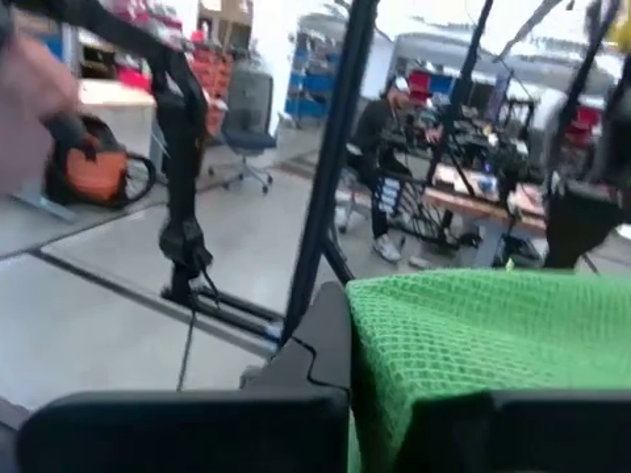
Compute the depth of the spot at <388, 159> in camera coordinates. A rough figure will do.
2.4 m
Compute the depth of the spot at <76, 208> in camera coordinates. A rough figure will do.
3.0 m
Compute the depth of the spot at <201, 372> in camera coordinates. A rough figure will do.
1.8 m
